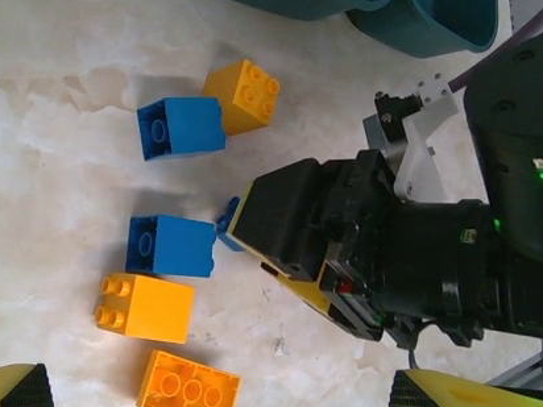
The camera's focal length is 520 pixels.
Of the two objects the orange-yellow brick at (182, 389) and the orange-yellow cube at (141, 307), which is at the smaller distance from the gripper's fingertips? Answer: the orange-yellow cube
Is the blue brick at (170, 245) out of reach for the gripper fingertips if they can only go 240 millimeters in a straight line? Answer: no
